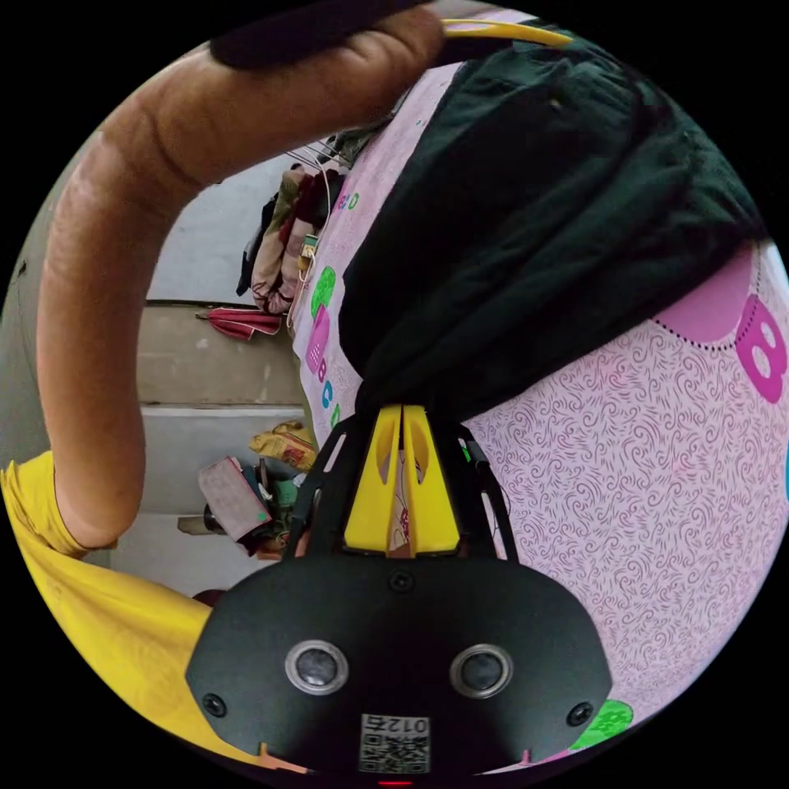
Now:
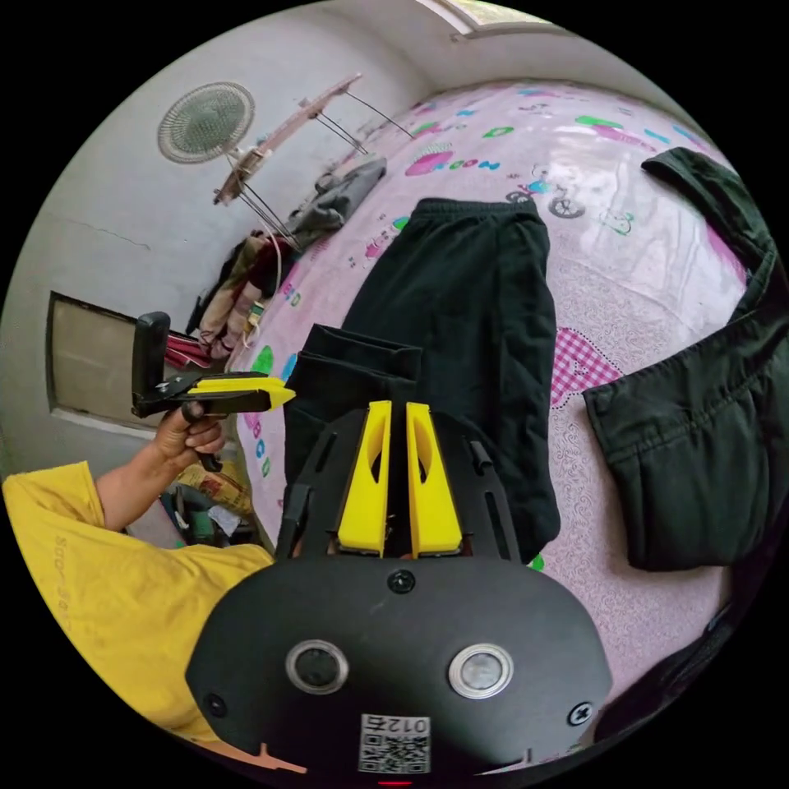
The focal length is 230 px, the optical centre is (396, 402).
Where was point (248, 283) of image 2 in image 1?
[296, 221]
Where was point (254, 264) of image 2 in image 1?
[298, 197]
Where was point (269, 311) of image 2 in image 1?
[325, 235]
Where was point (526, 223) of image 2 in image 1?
out of view
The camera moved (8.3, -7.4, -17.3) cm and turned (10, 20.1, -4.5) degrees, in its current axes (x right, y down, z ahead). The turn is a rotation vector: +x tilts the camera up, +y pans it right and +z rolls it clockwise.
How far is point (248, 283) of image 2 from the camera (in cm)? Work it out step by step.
In image 1: (296, 221)
Lens distortion: too large to triangulate
Depth: about 69.1 cm
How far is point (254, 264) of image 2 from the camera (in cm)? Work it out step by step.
In image 1: (298, 197)
Lens distortion: too large to triangulate
Depth: about 65.6 cm
